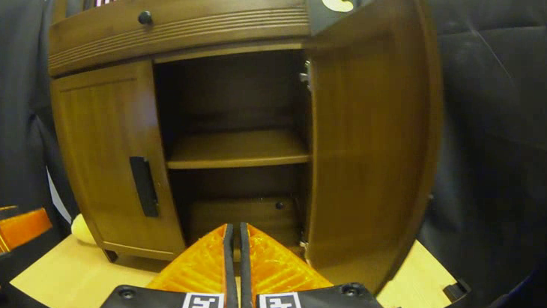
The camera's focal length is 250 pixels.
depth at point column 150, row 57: 34 cm
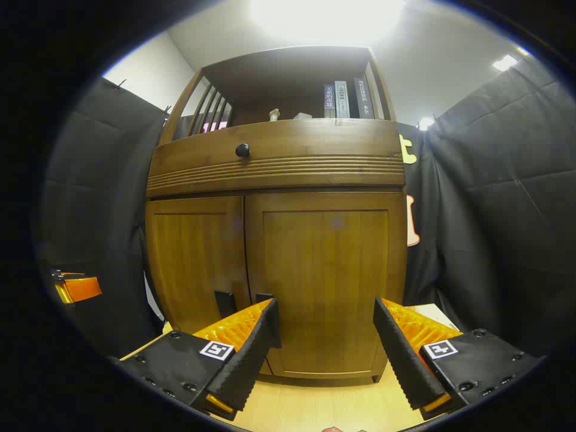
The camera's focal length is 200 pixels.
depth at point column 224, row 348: 7 cm
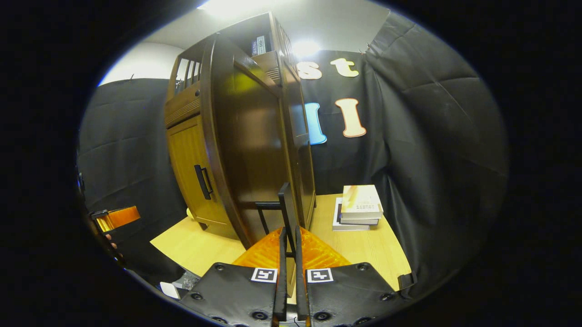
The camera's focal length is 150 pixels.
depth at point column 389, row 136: 76 cm
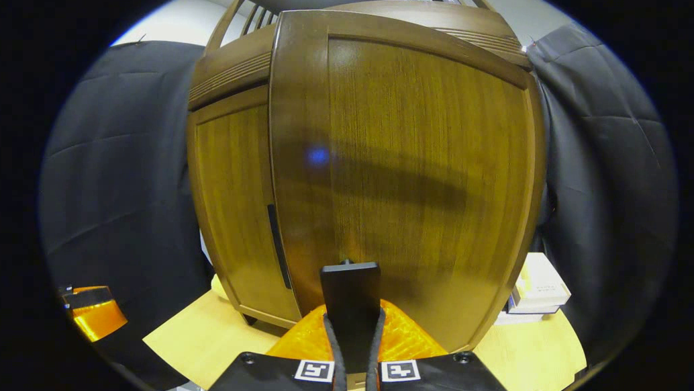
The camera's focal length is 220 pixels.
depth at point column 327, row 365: 6 cm
